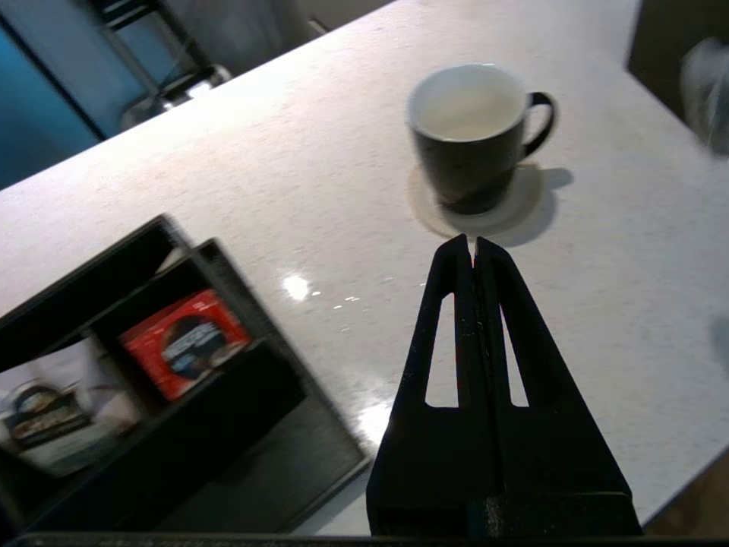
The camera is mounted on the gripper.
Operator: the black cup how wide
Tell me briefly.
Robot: About 10.0 cm, judging by the image.
